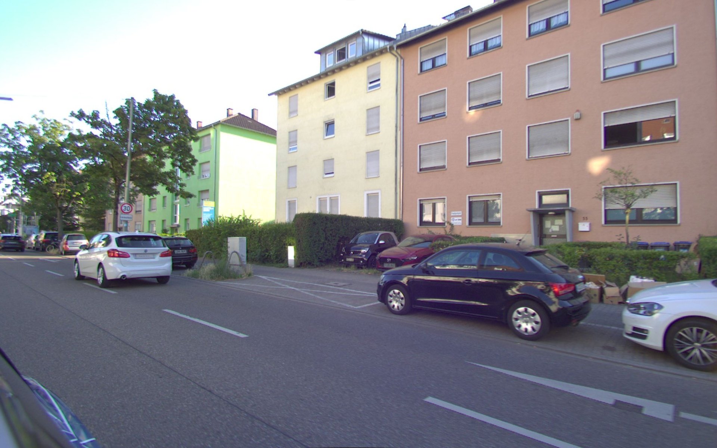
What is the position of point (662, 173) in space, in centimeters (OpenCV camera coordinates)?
(1147, -177, 1381)

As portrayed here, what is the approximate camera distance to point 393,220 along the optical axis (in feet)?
66.4

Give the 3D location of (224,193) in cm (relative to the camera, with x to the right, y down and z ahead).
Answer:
(-1232, -277, 3582)

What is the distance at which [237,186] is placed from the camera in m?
36.9

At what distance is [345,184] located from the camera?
80.6 ft

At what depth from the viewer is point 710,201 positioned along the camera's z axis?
12937mm

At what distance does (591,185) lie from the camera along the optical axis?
1530 centimetres

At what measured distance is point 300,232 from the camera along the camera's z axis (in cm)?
1572

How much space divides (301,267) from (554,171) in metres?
11.7

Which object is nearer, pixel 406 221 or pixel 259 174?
pixel 406 221

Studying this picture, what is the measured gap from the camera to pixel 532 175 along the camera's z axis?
55.2 ft

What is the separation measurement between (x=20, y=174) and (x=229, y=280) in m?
25.6

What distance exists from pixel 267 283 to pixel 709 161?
15.7 m

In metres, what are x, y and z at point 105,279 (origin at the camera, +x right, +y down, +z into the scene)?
(-6.50, 1.46, 9.80)

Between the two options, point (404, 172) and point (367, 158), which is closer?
point (404, 172)

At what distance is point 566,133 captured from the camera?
1609 cm

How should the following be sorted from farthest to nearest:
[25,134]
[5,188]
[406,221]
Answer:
1. [5,188]
2. [25,134]
3. [406,221]

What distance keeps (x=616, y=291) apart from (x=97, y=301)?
36.8 feet

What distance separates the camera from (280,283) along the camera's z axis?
1164 centimetres

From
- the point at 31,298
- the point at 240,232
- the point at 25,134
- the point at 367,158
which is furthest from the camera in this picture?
the point at 25,134

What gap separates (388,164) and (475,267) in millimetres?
16542

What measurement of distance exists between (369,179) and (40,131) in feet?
91.1

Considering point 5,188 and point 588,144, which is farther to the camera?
point 5,188
